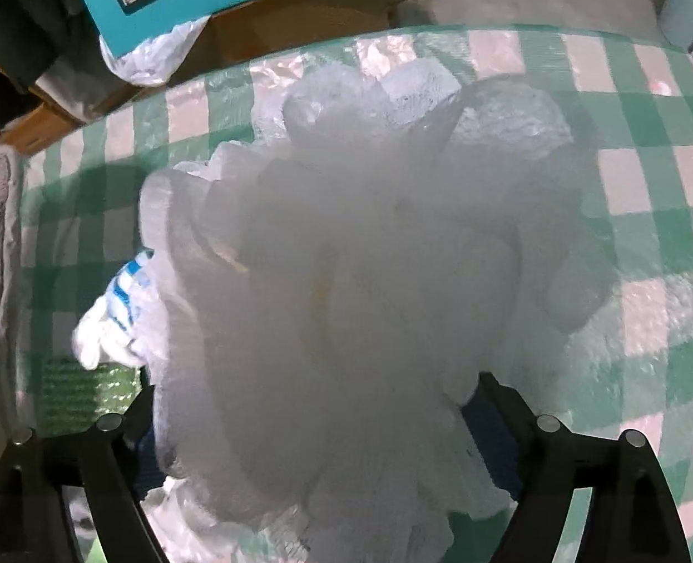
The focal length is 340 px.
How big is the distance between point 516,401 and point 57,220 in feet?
0.99

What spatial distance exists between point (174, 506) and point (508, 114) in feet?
0.79

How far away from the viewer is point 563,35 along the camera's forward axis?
0.13 m

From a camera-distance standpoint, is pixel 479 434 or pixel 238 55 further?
pixel 238 55

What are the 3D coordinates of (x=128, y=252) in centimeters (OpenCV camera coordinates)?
(-13.4, -1.6, 18.1)

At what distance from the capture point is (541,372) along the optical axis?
0.430 feet

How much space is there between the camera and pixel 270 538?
0.14 meters

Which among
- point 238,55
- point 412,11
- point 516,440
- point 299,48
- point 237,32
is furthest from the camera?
point 412,11

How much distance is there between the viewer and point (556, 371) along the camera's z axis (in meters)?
0.13

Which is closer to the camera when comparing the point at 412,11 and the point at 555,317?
the point at 555,317

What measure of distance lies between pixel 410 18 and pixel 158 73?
55.3cm

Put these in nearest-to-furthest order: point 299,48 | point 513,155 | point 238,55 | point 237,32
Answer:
point 513,155, point 299,48, point 237,32, point 238,55

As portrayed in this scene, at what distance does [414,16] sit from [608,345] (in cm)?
74.2

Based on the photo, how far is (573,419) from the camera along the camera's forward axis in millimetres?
128

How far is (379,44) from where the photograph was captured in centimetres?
14.6

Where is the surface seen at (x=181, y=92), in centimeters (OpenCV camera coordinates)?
(-10.0, -11.4, 16.7)

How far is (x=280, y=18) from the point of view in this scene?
300 mm

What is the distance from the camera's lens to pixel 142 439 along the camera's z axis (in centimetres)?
6.5

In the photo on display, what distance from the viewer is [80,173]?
7.34 inches

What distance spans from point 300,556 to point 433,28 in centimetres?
29.0

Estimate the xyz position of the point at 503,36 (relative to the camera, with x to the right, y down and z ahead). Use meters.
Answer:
(0.086, -0.128, 0.134)

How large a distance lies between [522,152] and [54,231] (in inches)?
12.14

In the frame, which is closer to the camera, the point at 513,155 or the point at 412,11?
the point at 513,155
